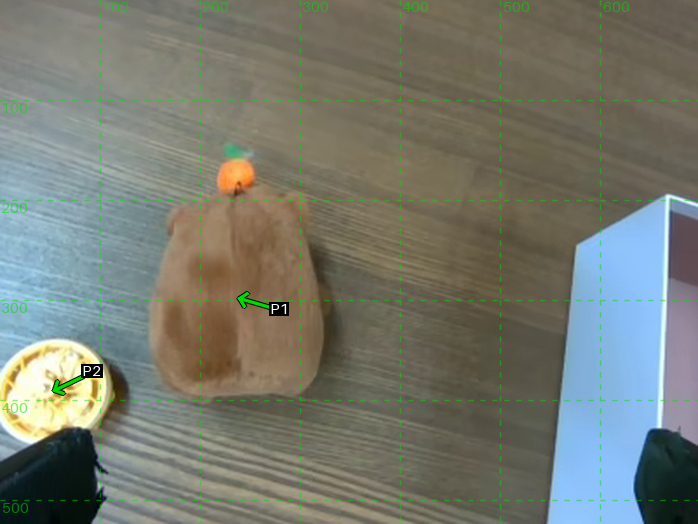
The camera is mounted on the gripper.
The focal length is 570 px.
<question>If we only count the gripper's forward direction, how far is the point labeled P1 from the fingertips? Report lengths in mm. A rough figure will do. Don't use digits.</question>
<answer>one hundred forty-nine millimetres</answer>
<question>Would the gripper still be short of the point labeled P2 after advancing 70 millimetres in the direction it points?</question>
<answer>yes</answer>
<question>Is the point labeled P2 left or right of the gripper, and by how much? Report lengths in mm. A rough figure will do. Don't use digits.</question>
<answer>left: one hundred fifty-four millimetres</answer>
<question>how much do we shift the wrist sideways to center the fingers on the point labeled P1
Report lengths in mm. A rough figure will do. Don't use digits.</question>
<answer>left: fifty-nine millimetres</answer>
